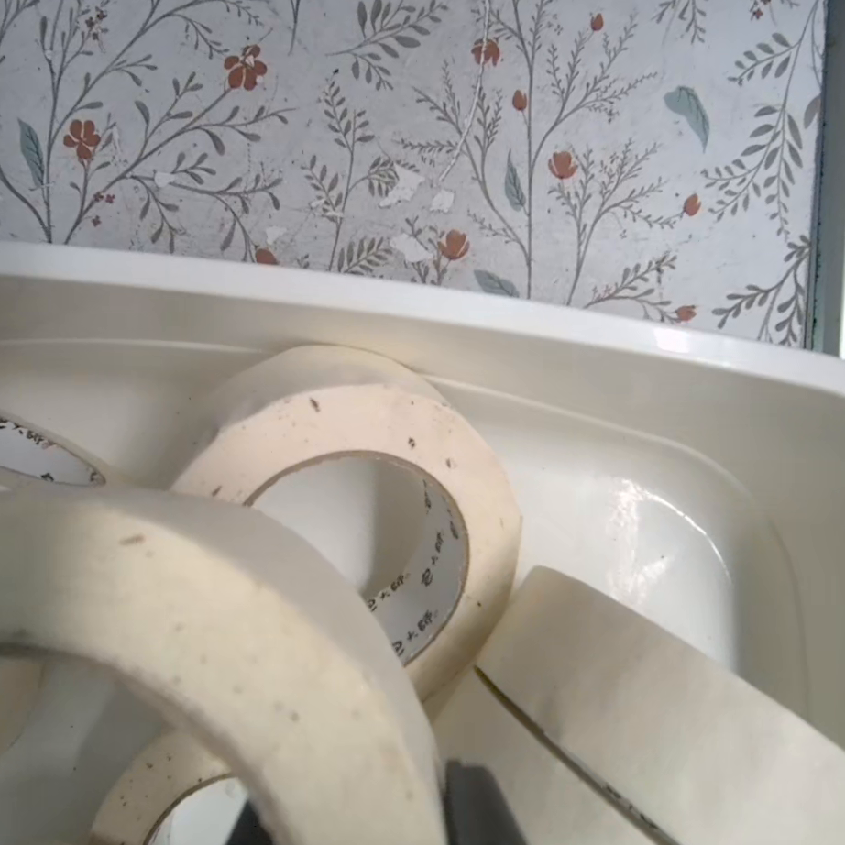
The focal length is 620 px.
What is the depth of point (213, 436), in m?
0.160
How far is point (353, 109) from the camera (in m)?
0.264
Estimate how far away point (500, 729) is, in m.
0.171
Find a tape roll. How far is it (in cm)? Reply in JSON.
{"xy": [711, 758], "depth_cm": 13.9}
